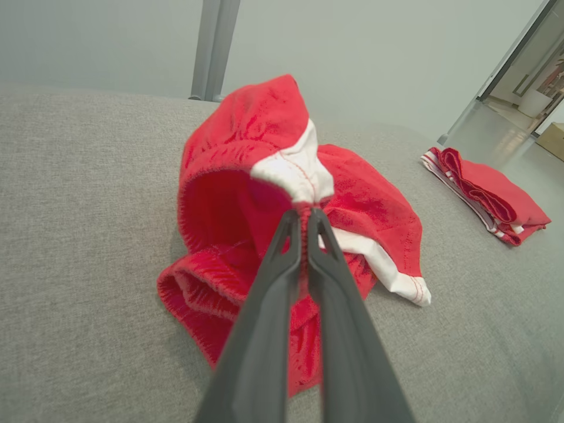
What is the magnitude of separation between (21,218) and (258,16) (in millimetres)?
602

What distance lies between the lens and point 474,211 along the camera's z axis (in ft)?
1.25

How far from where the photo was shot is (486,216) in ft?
1.21

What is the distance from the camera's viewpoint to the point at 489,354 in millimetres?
228

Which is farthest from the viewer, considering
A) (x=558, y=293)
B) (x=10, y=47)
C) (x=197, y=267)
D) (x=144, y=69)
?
(x=144, y=69)

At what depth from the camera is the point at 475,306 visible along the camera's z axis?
0.26m

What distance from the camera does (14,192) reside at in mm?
182

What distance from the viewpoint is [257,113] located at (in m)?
0.12

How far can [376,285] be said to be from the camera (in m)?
0.23

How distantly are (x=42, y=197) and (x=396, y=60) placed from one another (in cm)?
89.0

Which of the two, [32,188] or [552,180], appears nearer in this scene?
[32,188]

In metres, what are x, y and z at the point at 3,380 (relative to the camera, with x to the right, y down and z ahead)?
(-0.119, 0.072, 0.122)

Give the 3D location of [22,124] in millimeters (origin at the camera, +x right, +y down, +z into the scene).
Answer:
(-206, -69, 228)

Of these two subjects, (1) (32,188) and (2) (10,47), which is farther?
(2) (10,47)

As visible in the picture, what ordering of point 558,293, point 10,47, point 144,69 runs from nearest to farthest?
point 558,293
point 10,47
point 144,69

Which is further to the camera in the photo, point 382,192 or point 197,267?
point 382,192

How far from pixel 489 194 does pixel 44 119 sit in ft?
1.61

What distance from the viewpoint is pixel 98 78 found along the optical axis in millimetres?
555

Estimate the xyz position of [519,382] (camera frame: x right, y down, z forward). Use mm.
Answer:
(194, 141, 221)

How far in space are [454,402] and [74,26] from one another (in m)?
0.70

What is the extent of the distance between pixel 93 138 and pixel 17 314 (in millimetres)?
153

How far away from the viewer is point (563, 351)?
0.27 metres

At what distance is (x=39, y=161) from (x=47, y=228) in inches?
2.54
